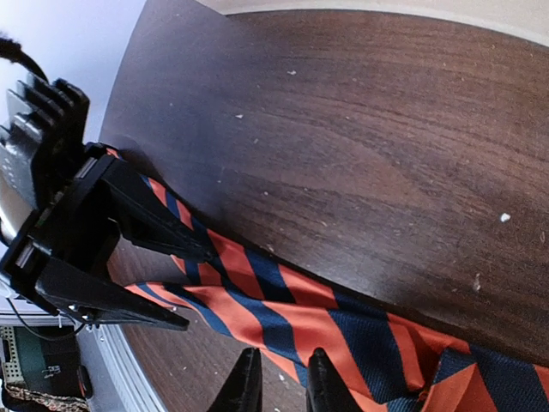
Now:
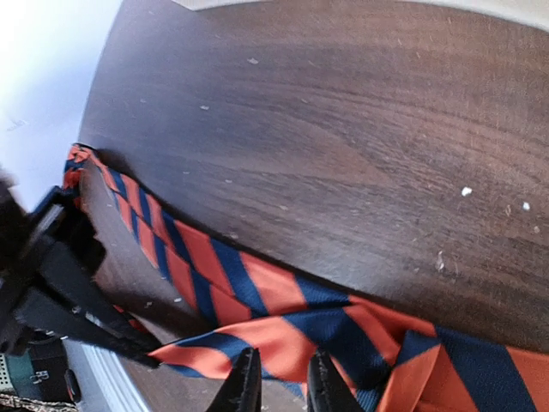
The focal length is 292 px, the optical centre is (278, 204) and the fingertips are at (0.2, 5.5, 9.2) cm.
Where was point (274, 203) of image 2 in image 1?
[315, 219]
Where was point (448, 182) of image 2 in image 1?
[488, 208]
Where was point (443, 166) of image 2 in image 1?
[485, 192]
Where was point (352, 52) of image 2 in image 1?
[397, 71]
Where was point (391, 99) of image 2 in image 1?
[435, 122]
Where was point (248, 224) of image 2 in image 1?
[287, 237]
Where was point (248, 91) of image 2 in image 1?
[287, 103]
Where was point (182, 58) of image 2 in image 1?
[214, 64]
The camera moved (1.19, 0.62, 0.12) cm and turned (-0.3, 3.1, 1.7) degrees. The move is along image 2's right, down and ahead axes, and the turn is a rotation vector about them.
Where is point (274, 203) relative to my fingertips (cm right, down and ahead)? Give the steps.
Match in image 1: (315, 219)
Lens distortion: small
Corrected for the turn = (315, 219) rotated by (0.3, -3.1, -1.7) degrees = (299, 217)
Shift in x = 299 - 274 = 25 px
Pixels from centre = 299 - 278 = 21 px
Depth = (focal length · move right - pixels from centre · move ahead) / shift = (292 · 1.19 - 21 · 0.12) / 25 = (347.48 - 2.52) / 25 = 344.96 / 25 = 13.8 cm
Right of the camera = (x - centre x) · depth / focal length = (274 - 278) · 13.8 / 292 = -0.2 cm
Down from the camera = (y - centre y) · depth / focal length = (203 - 204) · 13.8 / 292 = 0.0 cm
From the fingertips = (right, down, depth) - fingertips = (-0.2, 0.0, 13.8) - (0.2, 5.5, 9.2) = (-0.4, -5.5, 4.6) cm
Is that point where the fingertips would close? no
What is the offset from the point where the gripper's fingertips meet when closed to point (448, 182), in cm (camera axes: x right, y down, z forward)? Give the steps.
Match in image 1: (488, 208)
Lens distortion: too large to triangulate
Depth by eye ≈ 8.7 cm
Right of the camera ≈ 5.7 cm
Down from the camera ≈ -0.7 cm
From the fingertips = (right, down, depth) - fingertips = (5.7, -0.7, 8.7) - (0.2, 5.5, 9.2) = (5.5, -6.2, -0.5) cm
Is that point where the fingertips would close? no
